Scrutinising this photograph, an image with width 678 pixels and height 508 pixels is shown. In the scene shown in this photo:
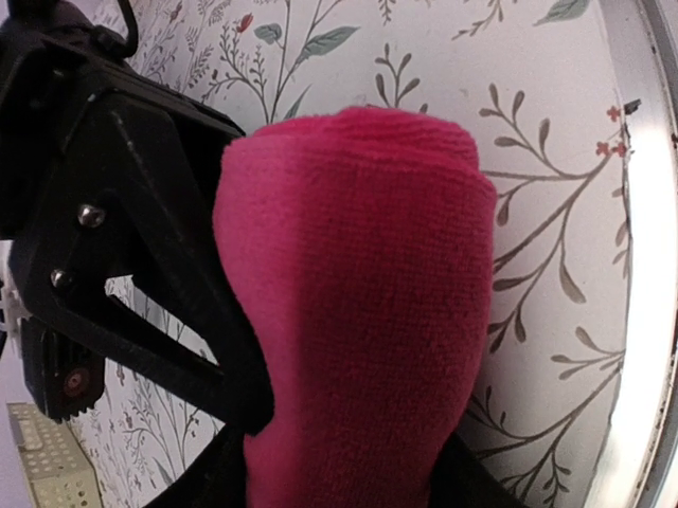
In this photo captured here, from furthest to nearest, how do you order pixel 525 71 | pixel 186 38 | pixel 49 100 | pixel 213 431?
pixel 186 38 → pixel 213 431 → pixel 525 71 → pixel 49 100

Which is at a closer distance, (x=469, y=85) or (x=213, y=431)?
(x=469, y=85)

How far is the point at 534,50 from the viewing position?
0.082 metres

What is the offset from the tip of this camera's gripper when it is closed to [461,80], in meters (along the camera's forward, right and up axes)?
(0.002, 0.037, 0.102)

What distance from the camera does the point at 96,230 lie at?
0.072m

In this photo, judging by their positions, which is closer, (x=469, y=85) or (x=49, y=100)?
(x=49, y=100)

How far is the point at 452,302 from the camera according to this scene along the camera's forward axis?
6.1 centimetres

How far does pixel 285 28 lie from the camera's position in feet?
0.467

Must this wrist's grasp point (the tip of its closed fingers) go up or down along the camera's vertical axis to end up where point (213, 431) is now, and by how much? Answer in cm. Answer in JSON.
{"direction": "down", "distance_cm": 3.6}

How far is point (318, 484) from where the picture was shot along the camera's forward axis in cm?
6.3

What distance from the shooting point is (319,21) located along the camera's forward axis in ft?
0.429

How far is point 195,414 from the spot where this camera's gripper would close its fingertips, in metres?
0.104

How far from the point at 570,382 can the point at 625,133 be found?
0.065 m

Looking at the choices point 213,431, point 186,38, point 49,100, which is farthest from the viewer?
point 186,38

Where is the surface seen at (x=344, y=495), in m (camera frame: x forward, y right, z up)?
(0.064, 0.002, -0.052)

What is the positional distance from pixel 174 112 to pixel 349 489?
0.316 feet

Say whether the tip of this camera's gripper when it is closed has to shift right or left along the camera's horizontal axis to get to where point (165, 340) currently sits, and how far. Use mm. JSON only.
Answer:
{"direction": "left", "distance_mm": 42}

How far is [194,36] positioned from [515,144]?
20.7cm

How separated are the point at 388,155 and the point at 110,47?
11.7 centimetres

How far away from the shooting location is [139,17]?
0.278 meters

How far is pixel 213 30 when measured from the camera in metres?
0.180

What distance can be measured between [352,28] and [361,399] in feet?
0.415

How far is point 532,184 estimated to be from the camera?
8.4 centimetres

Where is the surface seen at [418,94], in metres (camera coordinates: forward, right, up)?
(0.104, 0.026, 0.048)

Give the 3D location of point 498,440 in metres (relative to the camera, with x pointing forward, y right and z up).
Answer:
(0.083, 0.045, -0.053)

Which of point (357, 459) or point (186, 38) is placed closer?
point (357, 459)

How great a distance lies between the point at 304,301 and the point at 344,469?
35 millimetres
